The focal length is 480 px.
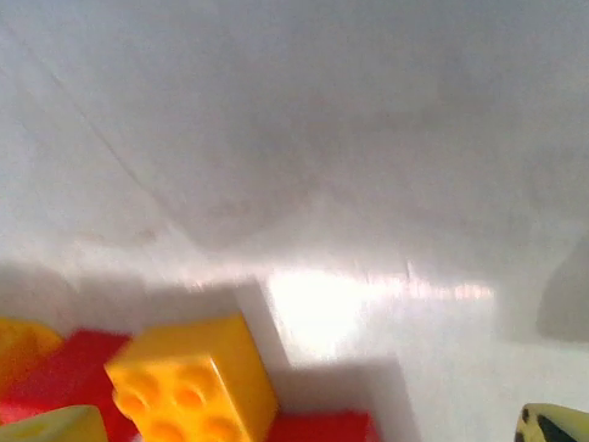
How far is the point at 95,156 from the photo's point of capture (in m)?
0.12

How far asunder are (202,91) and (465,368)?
0.09 m

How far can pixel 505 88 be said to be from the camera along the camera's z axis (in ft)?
0.29

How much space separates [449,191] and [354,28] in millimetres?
37

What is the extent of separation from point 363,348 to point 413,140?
52mm

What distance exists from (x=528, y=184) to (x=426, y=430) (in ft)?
0.23

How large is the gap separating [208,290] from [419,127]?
0.07 m

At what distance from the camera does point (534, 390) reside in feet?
0.36

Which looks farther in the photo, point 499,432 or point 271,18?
point 499,432

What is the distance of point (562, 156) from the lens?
0.294 feet

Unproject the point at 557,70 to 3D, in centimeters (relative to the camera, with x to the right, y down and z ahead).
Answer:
(4.7, -2.7, 8.5)

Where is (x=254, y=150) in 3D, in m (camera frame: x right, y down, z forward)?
(-0.009, -0.015, 0.105)

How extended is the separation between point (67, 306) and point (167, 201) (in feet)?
0.17

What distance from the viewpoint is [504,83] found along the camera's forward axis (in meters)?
0.09

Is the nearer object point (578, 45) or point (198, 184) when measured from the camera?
point (578, 45)

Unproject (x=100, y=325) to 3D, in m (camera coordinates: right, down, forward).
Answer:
(-0.056, 0.030, 0.137)

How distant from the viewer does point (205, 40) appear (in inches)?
3.92

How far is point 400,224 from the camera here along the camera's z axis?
10.3 cm

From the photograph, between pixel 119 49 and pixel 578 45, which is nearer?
pixel 578 45

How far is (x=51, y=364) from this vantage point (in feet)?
0.41

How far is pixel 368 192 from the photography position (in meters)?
0.10
